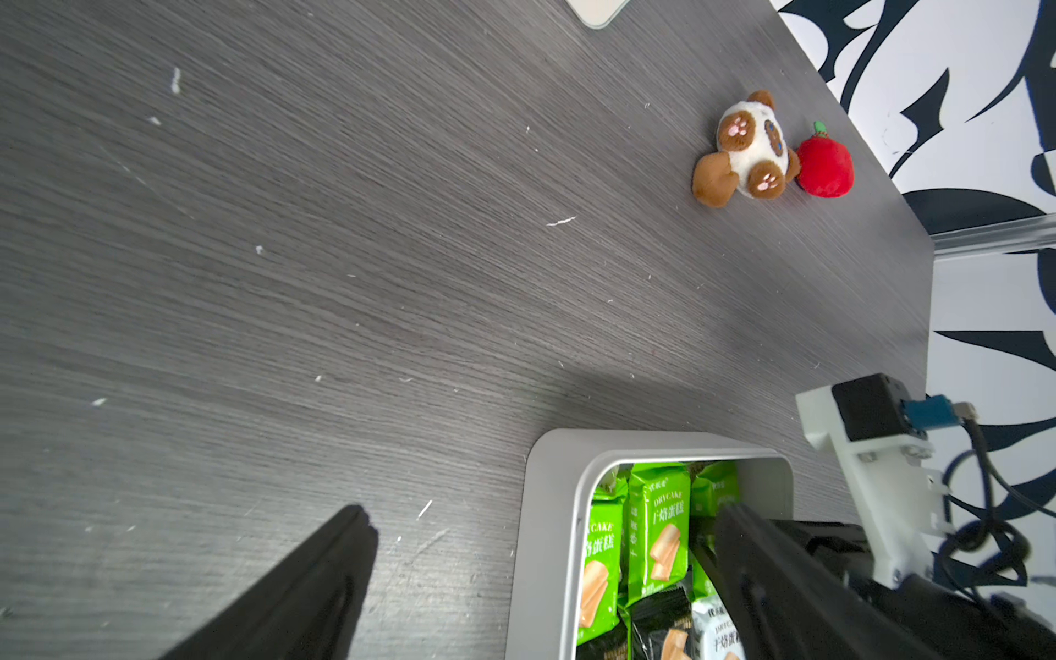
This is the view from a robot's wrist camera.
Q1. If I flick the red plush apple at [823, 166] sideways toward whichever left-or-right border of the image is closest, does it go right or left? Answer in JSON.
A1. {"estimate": "right"}

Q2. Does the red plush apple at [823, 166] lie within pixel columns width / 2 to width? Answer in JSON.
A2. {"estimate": "yes"}

